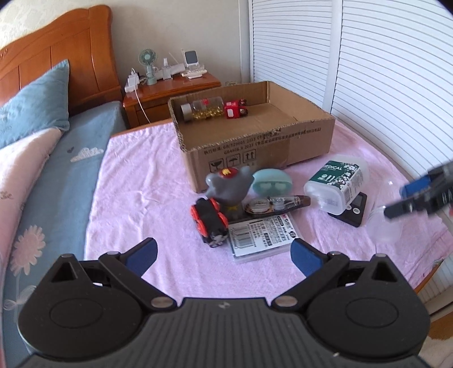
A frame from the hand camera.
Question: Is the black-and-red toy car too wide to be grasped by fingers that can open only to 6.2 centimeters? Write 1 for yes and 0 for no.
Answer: 0

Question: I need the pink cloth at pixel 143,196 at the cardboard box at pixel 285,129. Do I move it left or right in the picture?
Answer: right

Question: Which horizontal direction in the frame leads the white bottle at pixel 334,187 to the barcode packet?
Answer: left

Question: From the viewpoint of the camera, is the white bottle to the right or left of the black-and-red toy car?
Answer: right

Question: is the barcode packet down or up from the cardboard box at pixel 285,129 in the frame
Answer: down

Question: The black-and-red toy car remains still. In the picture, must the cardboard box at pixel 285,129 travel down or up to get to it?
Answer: down

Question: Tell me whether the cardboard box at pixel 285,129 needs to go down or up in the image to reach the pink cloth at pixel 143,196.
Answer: down

